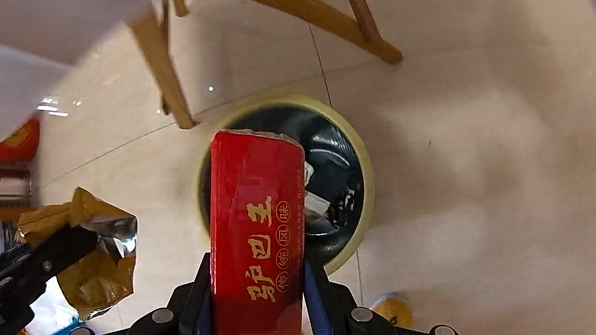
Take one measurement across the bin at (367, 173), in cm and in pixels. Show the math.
Real size ≈ 20.5 cm
Edges: (264, 97), (363, 235)
Apparent size = √((363 - 264)² + (235 - 97)²) = 170 px
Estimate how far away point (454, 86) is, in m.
0.444
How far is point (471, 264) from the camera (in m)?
0.437
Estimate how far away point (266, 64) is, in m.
0.614
